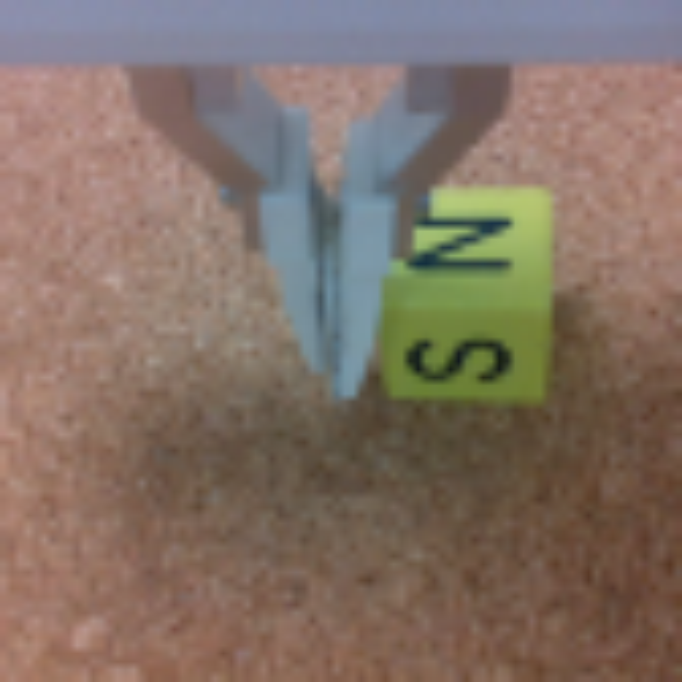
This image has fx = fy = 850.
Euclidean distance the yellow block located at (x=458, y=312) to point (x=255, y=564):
2.5 inches
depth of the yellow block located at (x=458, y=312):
6.6 inches
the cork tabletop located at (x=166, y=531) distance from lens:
7.0 inches
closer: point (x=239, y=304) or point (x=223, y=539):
point (x=223, y=539)
